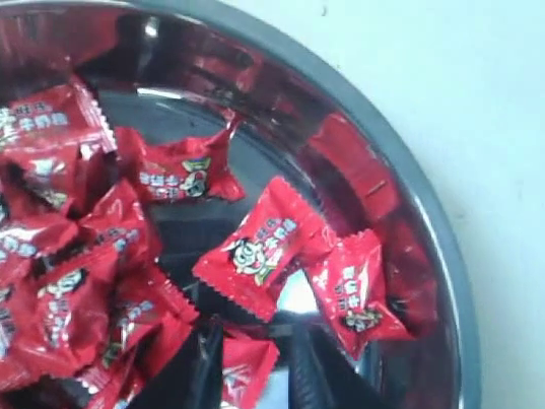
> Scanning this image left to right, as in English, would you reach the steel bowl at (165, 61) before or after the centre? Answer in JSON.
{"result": "before"}
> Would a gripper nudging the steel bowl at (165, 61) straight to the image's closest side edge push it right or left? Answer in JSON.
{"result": "left"}
